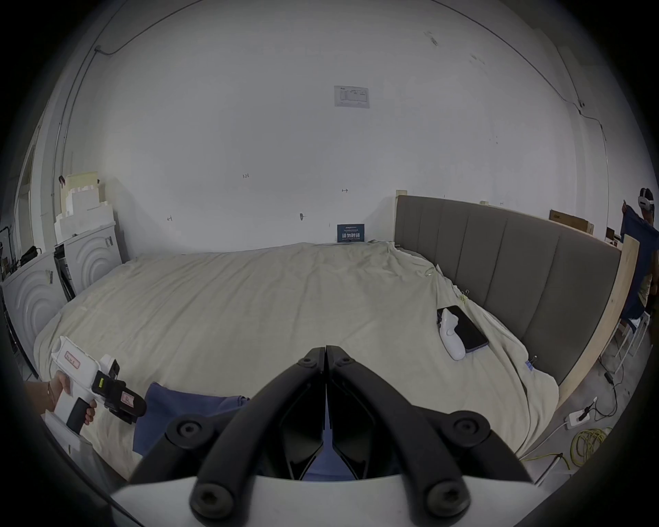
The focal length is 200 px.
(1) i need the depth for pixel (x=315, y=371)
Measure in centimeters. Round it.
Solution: Estimated at 8 centimeters.
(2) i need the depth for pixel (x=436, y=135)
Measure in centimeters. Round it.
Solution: Estimated at 102 centimeters.
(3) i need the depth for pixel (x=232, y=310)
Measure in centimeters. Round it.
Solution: Estimated at 53 centimeters.
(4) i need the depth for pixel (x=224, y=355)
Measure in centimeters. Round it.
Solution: Estimated at 37 centimeters.
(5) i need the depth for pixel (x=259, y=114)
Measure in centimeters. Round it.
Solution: Estimated at 91 centimeters.
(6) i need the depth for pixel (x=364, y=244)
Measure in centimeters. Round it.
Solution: Estimated at 112 centimeters.
